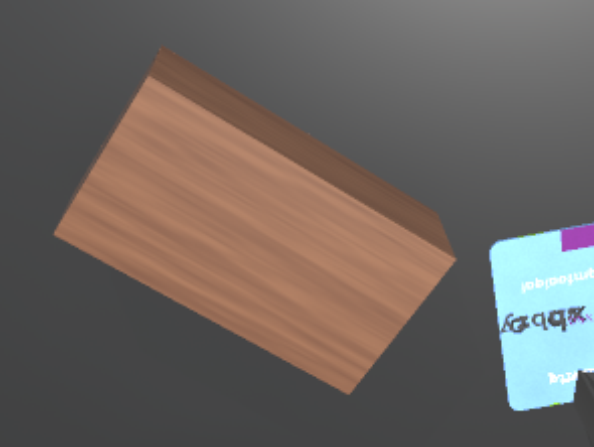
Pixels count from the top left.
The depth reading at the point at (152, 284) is 22.0 centimetres.
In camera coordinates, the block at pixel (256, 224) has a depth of 21.5 centimetres.
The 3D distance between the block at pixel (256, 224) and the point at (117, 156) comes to 3.5 centimetres.
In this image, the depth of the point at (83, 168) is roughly 23.7 centimetres.
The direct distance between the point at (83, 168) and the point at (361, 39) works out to 7.6 centimetres.
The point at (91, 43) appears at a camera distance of 22.4 centimetres.
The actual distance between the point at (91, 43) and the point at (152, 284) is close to 5.9 centimetres.
